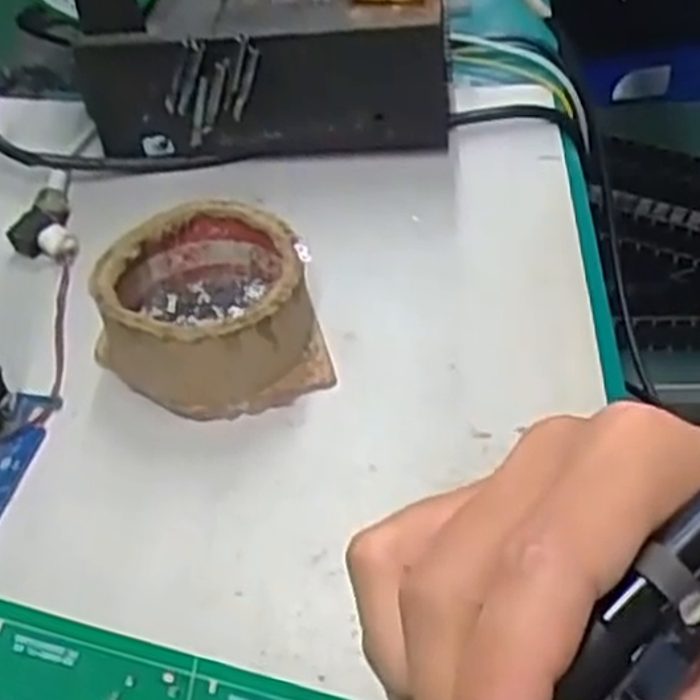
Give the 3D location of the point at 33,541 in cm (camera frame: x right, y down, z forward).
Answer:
(-11.3, 6.9, 36.8)

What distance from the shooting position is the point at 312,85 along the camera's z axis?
49.5cm

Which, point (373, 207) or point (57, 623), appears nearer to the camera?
point (57, 623)

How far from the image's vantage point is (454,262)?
0.472 m

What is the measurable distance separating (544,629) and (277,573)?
0.188 meters

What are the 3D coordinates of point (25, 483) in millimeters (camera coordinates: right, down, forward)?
(-122, 51, 390)

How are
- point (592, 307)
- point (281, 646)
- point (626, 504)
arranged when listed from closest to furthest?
point (626, 504), point (281, 646), point (592, 307)

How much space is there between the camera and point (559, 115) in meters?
0.535

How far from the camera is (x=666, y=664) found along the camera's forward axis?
19.2 cm

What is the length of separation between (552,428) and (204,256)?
0.258 metres

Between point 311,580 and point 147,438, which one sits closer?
point 311,580

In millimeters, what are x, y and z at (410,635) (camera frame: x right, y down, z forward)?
(13, 60, 212)

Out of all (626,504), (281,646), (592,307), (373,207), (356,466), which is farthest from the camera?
(373,207)

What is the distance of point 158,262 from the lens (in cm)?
45.1

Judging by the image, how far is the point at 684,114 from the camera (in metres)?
1.005

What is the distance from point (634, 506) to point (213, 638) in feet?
0.599

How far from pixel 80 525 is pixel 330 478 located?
0.093m

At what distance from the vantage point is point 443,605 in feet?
0.682

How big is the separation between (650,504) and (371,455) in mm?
194

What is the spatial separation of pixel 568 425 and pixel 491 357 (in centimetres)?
19.2

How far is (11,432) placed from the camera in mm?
409

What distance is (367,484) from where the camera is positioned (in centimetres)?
38.2

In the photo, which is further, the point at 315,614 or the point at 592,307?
the point at 592,307
